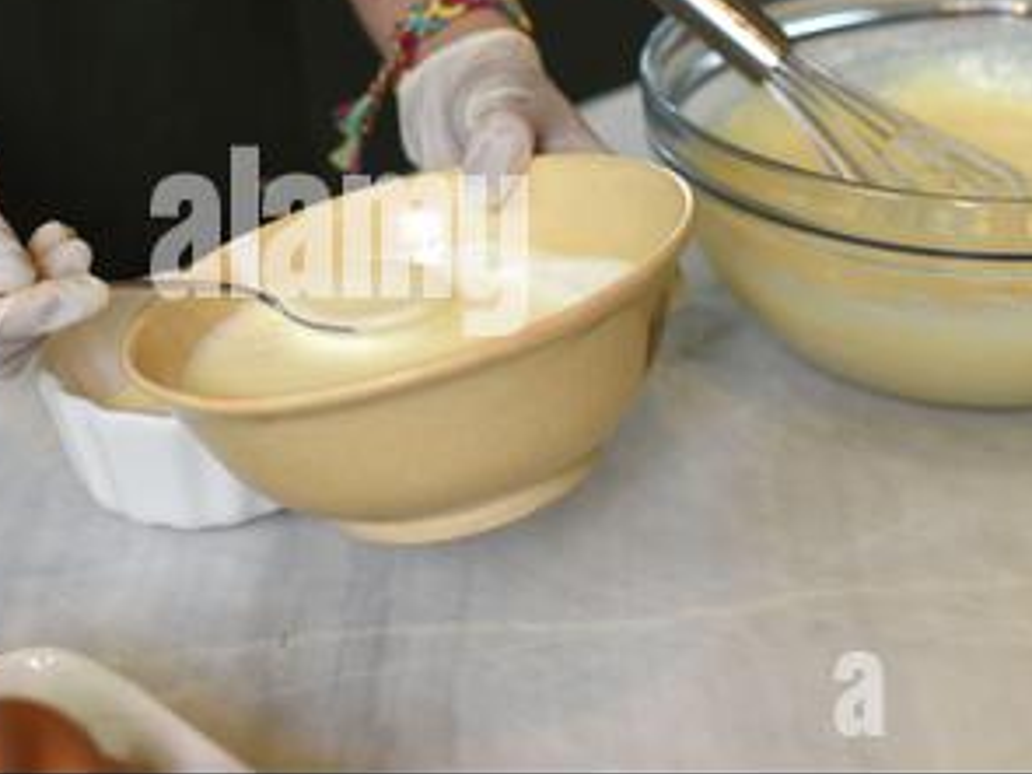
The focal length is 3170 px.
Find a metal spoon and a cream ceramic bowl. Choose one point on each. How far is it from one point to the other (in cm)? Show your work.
Metal spoon: pixel (166, 288), depth ≈ 134.0 cm
Cream ceramic bowl: pixel (460, 397), depth ≈ 123.8 cm
Gap across the image ≈ 12.8 cm
Depth gap = 134.0 - 123.8 = 10.2 cm
Distance = √(gap across the image² + depth gap²) = √(12.8² + 10.2²) = 16.4 cm
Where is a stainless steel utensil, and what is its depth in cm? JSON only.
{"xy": [788, 68], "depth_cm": 143.7}
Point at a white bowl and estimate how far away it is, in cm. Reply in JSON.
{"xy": [134, 436], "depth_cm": 134.2}
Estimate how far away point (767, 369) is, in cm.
148.2
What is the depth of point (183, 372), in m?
1.322
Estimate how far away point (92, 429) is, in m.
1.349
